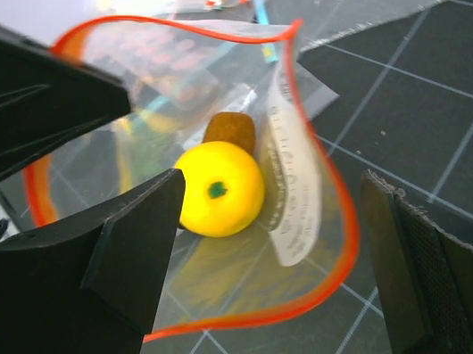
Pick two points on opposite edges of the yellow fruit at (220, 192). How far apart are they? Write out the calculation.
Real size ≈ 8.1 cm
Edges: (215, 142), (226, 236)
Apparent size = sqrt((226 - 215)^2 + (236 - 142)^2) = 95 px
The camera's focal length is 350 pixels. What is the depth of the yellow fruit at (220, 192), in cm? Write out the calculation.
Distance = focal length * real size / apparent size = 350 * 8.1 / 95 = 29.8 cm
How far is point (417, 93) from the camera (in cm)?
35.4
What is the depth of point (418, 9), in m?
0.397
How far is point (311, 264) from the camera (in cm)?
31.5
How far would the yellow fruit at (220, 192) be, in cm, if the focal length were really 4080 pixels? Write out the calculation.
Distance = focal length * real size / apparent size = 4080 * 8.1 / 95 = 347.9 cm
